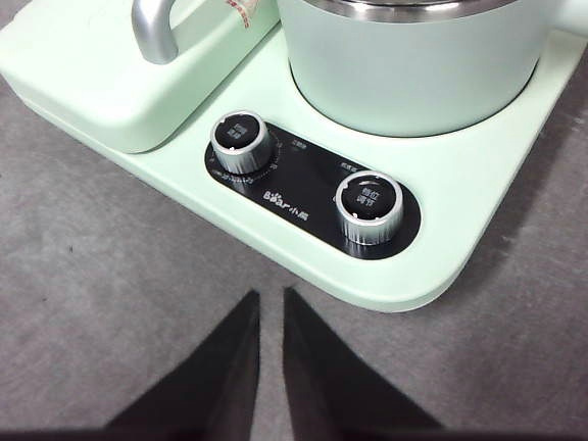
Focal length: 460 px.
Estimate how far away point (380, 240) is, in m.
0.230
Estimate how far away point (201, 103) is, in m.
0.306
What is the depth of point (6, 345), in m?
0.303
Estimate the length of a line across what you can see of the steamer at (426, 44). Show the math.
Physical span ≈ 13.6 cm
Edges: (287, 44), (545, 44)
Apparent span = 545 − 287 = 258 px
